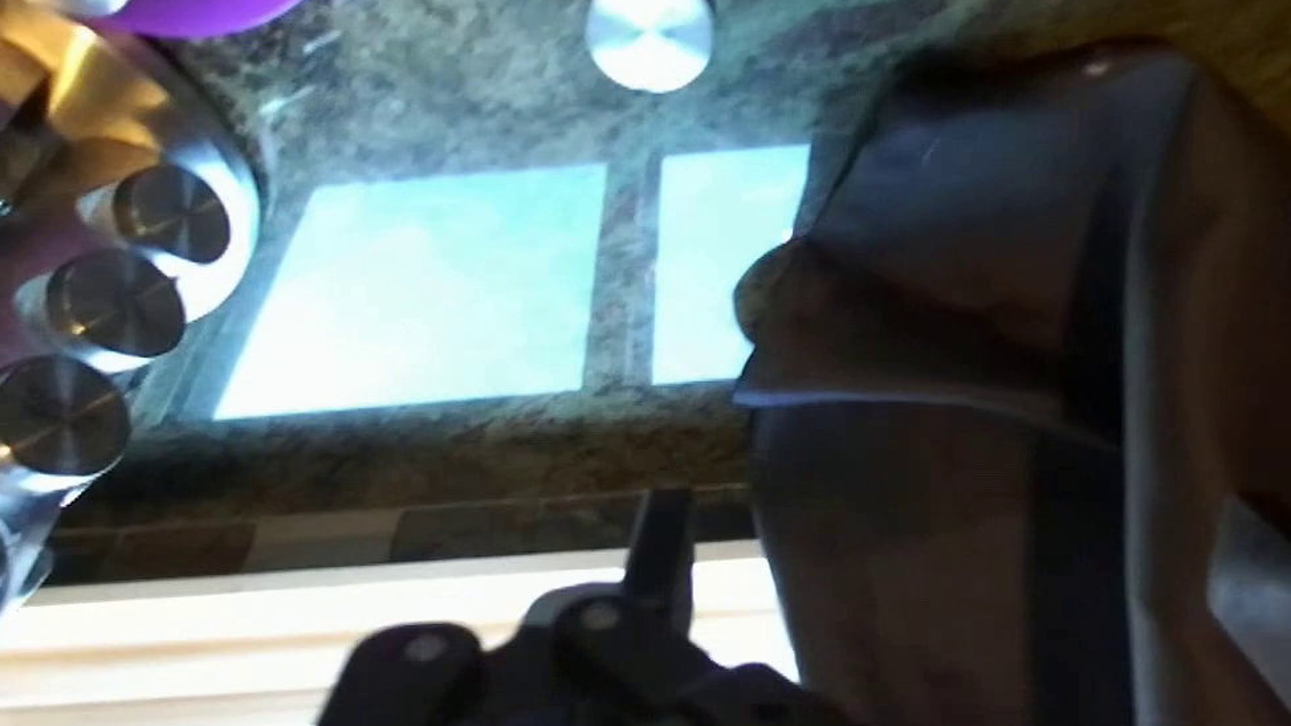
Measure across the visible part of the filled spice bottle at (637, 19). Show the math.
Actual span ≈ 4.4 cm
Edges: (585, 15), (715, 27)
Apparent span = √((715 − 585)² + (27 − 15)²) = 131 px
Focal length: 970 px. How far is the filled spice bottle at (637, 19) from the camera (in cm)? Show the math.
Distance from the camera = focal length × actual span / apparent span = 970 × 4.4 / 131 = 32.6 cm
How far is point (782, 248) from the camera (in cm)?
52.0
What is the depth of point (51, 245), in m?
0.382
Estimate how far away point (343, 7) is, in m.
0.413
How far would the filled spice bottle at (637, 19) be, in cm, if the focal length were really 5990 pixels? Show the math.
Distance from the camera = focal length × actual span / apparent span = 5990 × 4.4 / 131 = 201.2 cm
